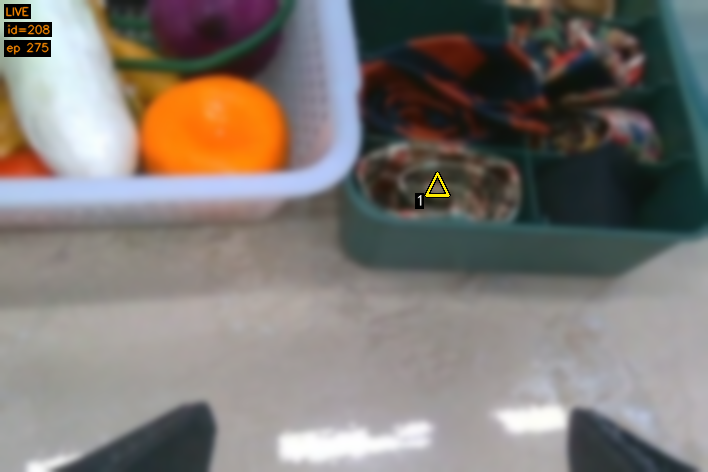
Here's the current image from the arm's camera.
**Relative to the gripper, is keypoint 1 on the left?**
nope

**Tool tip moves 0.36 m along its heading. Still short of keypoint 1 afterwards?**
nope

